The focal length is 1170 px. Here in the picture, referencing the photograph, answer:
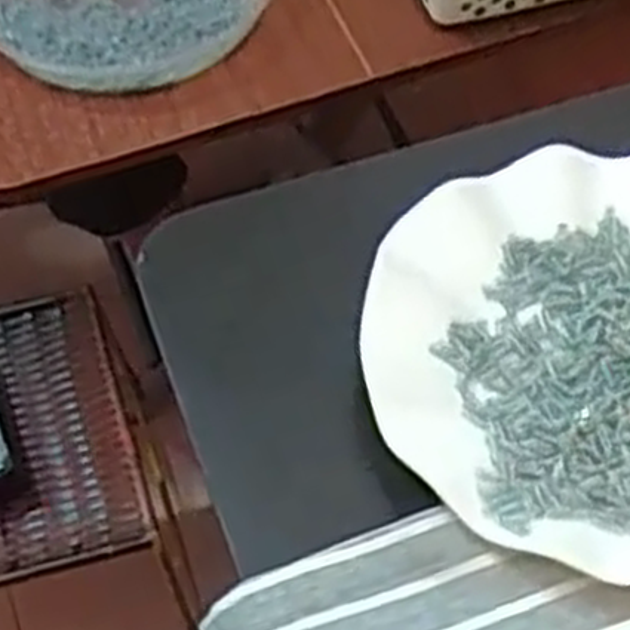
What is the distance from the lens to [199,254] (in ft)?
1.61

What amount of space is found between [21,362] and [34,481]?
11.3 centimetres

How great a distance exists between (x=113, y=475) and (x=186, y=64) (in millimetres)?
315

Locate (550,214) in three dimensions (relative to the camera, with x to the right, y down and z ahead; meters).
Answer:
(0.095, -0.040, 0.484)

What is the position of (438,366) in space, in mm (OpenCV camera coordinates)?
(47, 20, 447)

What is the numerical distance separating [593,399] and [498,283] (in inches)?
2.60

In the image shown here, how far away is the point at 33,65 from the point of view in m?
0.85

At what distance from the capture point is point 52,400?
951 mm

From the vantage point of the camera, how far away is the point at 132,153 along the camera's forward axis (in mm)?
814

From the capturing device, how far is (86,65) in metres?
0.85

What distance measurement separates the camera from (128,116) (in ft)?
2.73

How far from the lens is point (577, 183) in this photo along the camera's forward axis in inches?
19.22

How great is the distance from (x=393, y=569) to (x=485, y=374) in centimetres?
8.8

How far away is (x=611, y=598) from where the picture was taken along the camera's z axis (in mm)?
404

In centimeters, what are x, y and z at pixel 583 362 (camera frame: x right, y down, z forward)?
(10.0, 1.8, 44.2)

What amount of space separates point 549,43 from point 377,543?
572 mm

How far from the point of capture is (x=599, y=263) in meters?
0.47
